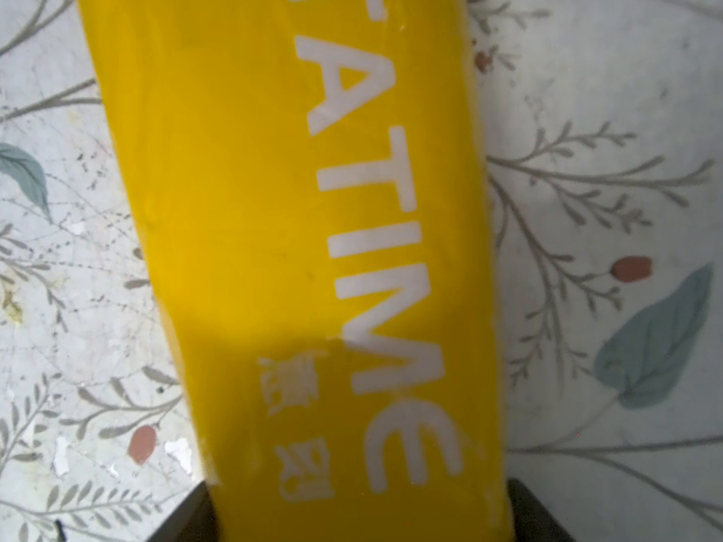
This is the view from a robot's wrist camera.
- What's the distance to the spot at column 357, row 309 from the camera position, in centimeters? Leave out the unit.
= 7.1
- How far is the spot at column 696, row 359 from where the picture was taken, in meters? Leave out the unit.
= 0.088
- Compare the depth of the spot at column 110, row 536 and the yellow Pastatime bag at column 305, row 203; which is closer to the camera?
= yellow Pastatime bag at column 305, row 203
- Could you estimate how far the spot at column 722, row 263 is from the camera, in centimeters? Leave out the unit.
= 8.7
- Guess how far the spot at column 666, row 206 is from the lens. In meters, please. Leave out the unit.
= 0.088
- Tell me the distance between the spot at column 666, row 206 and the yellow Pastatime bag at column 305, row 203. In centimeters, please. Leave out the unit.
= 7.8
